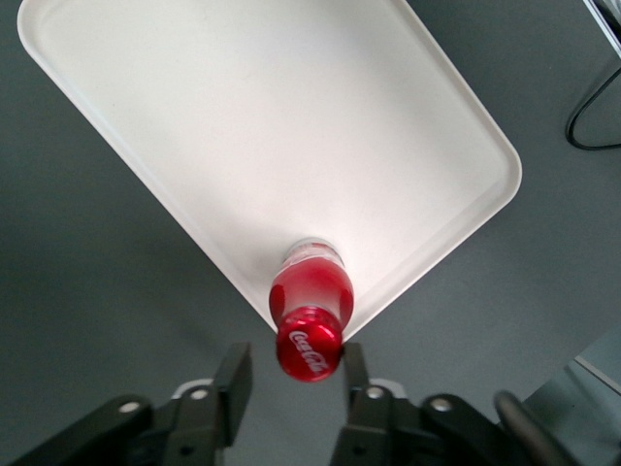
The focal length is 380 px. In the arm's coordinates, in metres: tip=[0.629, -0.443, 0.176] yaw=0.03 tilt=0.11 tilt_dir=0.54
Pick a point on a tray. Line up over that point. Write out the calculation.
Tray: at (243, 126)
Spot straight below the gripper: (291, 362)
Gap right in the picture ≈ -0.031 m
Gap up in the picture ≈ 0.130 m
Picture right, in the arm's axes = (cos(yaw), sin(yaw)) = (cos(0.03), sin(0.03)) = (1.000, 0.030)
Picture up, in the arm's axes = (-sin(yaw), cos(yaw)) = (-0.030, 1.000)
Move = gap right * picture right + gap up * picture up = -0.031 * (1.000, 0.030) + 0.130 * (-0.030, 1.000) = (-0.035, 0.129) m
Goal = tip + move = (0.629, -0.443) + (-0.035, 0.129) = (0.594, -0.314) m
Length of the move = sqrt((-0.035)^2 + 0.129^2) = 0.134 m
Lined up already (within 0.02 m)? 0.134 >= 0.02, so no
